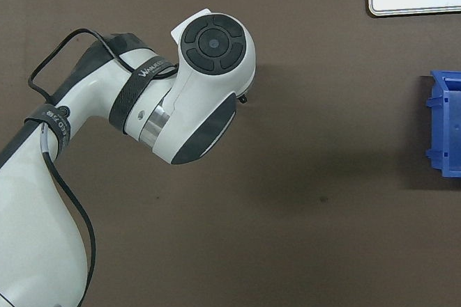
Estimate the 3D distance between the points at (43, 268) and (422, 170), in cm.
66.9
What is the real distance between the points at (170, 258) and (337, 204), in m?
0.306
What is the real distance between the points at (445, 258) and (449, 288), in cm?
4.9
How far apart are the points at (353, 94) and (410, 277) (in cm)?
33.1
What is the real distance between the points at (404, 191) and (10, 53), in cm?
73.9
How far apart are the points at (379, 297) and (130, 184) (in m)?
0.473
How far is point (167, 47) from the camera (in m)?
0.857
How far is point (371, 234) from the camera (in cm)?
83.6
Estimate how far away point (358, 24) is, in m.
0.868
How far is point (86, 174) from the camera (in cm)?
84.1
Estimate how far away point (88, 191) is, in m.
0.840
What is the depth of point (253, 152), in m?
0.845
